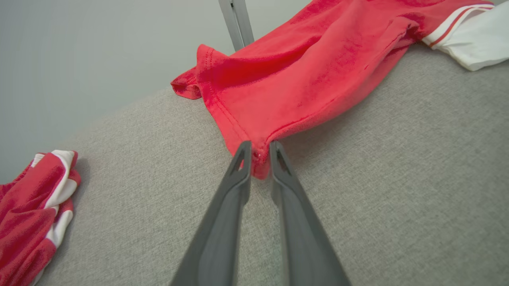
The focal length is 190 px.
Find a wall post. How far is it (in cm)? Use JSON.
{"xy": [237, 23], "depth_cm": 60.7}
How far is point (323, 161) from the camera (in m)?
0.155
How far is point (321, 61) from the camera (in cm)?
18.6
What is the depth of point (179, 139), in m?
0.217
